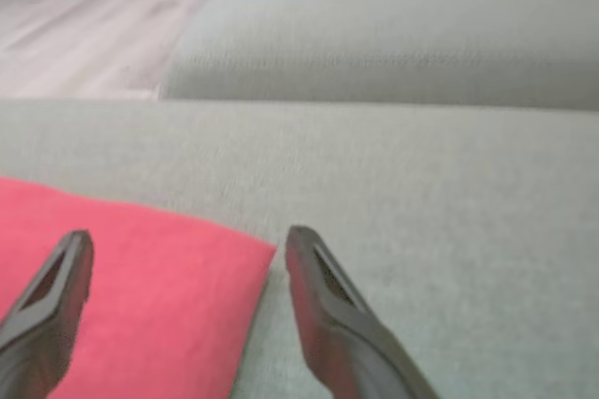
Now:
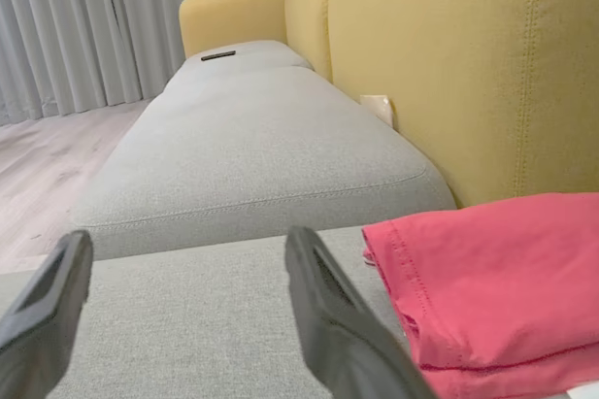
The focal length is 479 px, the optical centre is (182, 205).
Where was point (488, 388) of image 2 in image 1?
out of view
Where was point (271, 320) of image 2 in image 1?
[521, 236]
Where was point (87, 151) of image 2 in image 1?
out of view
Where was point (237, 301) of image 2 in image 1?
[454, 193]
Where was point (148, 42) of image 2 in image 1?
out of view
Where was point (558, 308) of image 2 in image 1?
out of view
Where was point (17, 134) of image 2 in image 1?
out of view
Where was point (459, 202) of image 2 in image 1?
out of view
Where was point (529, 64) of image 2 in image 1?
out of view
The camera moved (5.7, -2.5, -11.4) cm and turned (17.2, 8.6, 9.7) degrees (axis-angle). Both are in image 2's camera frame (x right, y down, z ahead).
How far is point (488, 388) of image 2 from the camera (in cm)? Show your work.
Match in image 1: out of view, so can't triangulate
Estimated depth ≈ 19.9 cm
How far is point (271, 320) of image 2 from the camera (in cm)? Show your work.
Match in image 1: (521, 236)
Lens distortion: small
With the camera's turn undone = (521, 236) rotated by (-17.2, -8.6, -9.7) degrees = (447, 326)
Disparity in x = 447 - 271 = 176 px
Pixels from centre = 447 - 182 = 265 px
Depth = (focal length × move right - pixels from centre × move ahead) / disparity = (479 × 5.7 - 265 × (-11.4)) / 176 = (2730.3 - (-3021)) / 176 = 5751.3 / 176 = 32.7 cm
